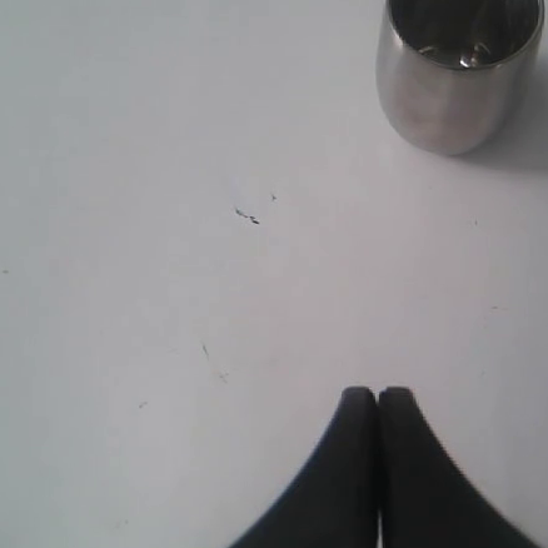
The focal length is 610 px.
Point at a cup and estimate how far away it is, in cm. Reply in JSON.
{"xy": [458, 73], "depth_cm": 25.7}
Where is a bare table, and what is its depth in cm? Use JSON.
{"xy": [157, 247], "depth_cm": 30.7}
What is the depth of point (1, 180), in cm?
32.1
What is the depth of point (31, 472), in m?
0.265
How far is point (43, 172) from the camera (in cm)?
32.3
